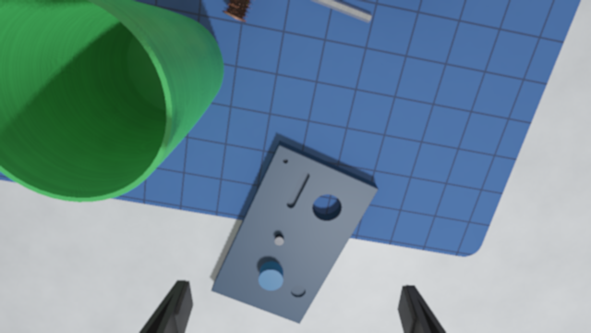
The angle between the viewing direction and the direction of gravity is 20°.
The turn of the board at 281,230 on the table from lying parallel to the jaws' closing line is 66°.
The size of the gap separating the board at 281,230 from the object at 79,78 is 0.07 m.
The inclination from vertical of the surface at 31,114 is 1°.
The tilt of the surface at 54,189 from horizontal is 88°.
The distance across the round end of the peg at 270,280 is 0.02 m.
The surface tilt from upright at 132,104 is 4°.
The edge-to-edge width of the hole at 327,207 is 0.03 m.
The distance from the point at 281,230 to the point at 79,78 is 0.20 m.
